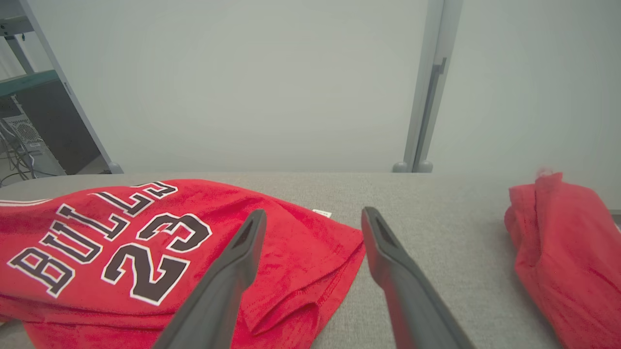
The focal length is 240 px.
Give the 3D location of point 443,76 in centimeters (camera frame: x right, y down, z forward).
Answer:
(30.3, -26.9, 54.0)

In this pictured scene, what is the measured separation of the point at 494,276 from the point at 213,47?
2.199ft

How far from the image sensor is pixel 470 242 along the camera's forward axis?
0.831 ft

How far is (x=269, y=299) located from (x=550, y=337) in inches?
8.46

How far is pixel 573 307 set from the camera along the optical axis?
0.515 ft

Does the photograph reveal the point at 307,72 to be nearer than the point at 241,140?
Yes

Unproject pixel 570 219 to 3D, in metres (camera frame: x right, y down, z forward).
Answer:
(0.214, 0.021, 0.189)

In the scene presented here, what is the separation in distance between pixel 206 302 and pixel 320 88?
0.598m

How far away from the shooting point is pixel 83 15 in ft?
1.769

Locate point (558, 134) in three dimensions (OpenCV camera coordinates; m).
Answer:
(0.618, -0.149, 0.575)

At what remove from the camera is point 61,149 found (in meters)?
1.205

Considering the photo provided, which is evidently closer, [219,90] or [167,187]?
[167,187]

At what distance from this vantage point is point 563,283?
0.165 meters

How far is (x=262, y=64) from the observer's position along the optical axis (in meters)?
0.569

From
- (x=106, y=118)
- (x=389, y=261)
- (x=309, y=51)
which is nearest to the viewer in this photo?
(x=389, y=261)

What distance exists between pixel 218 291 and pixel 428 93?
0.641 metres

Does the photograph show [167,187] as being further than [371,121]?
No

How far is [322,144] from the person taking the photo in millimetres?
668

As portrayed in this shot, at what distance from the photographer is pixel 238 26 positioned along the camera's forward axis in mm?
527

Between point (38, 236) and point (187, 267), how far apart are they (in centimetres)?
16.0

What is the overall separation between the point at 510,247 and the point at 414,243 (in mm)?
98

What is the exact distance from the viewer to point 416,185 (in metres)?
0.355

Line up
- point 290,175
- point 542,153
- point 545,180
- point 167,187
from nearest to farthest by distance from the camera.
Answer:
point 545,180, point 167,187, point 290,175, point 542,153
